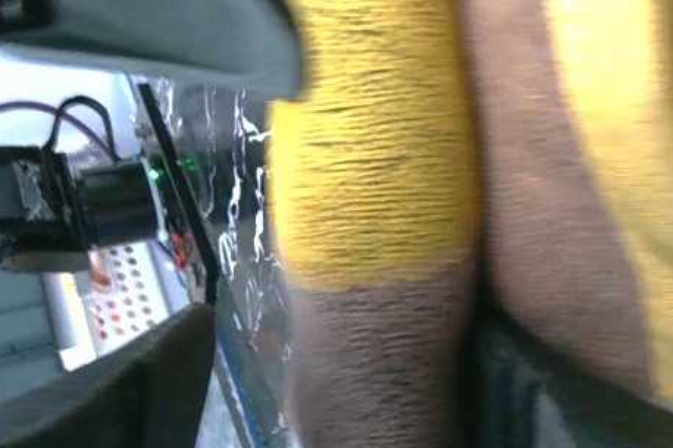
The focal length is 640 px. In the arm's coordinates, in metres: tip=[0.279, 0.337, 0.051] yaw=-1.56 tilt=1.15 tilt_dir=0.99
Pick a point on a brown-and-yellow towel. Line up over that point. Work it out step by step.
Brown-and-yellow towel: at (485, 146)
Where the gripper would land: (458, 285)
Offset right in the picture ≈ 0.034 m
Offset up in the picture ≈ 0.045 m
Picture right, in the arm's axes = (cos(yaw), sin(yaw)) = (cos(-1.56), sin(-1.56)) = (0.011, -1.000)
Picture up, in the arm's axes = (-sin(yaw), cos(yaw)) = (1.000, 0.011)
Move = offset right · picture right + offset up · picture up = 0.034 · (0.011, -1.000) + 0.045 · (1.000, 0.011) = (0.045, -0.034) m
New position = tip + move = (0.279, 0.337) + (0.045, -0.034) = (0.324, 0.303) m
Length of the move = √(0.045² + (-0.034)²) = 0.056 m
Already lined up (within 0.02 m)? 0.056 ≥ 0.02, so no
